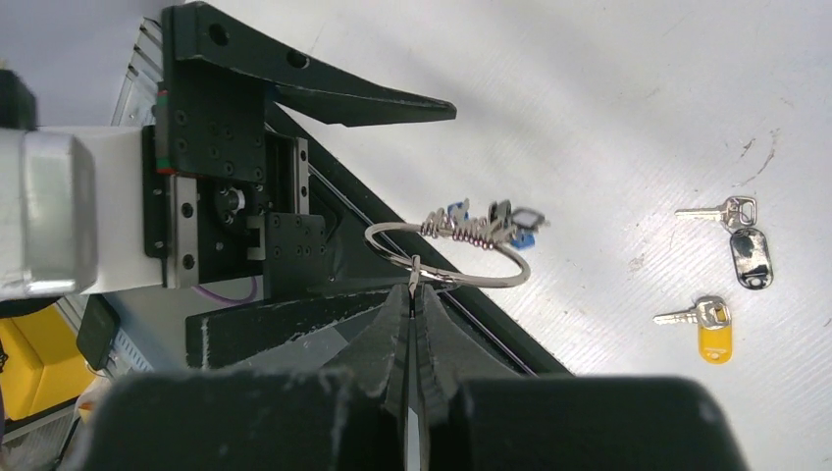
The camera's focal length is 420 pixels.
The silver key at (x=729, y=213) on the left side of the tool?
A) Yes
B) No
-> B) No
How far forward along the approach axis does the silver key at (x=729, y=213) sit relative to the gripper's fingertips?
A) 2.2cm
B) 7.5cm
C) 14.0cm
D) 4.0cm
-> C) 14.0cm
